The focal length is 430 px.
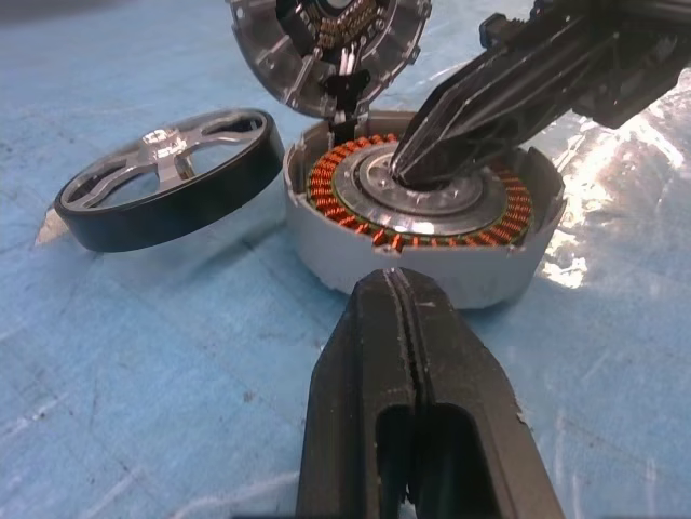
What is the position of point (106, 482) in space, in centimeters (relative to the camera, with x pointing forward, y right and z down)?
(10.0, -5.7, 5.3)

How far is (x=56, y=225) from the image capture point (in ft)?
0.551

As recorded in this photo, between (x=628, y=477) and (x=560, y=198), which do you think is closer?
(x=628, y=477)

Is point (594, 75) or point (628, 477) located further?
point (594, 75)

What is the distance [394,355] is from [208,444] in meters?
0.068

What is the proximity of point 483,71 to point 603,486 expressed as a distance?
119mm

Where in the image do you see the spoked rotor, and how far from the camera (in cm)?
(162, 195), 12.7 cm

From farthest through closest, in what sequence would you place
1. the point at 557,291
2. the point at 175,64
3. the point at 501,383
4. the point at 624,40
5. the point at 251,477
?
1. the point at 175,64
2. the point at 557,291
3. the point at 624,40
4. the point at 251,477
5. the point at 501,383

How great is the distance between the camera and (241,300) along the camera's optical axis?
5.61 inches

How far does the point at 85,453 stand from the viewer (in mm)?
104

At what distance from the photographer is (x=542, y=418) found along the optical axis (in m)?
0.117

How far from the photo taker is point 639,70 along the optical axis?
0.129 m

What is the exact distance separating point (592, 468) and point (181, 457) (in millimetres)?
104

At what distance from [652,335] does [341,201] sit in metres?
0.113

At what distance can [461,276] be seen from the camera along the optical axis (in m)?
0.126

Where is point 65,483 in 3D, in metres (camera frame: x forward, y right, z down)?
(0.099, -0.066, 0.053)

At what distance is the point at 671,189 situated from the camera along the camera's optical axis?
0.208 m

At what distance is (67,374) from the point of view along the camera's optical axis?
0.391ft
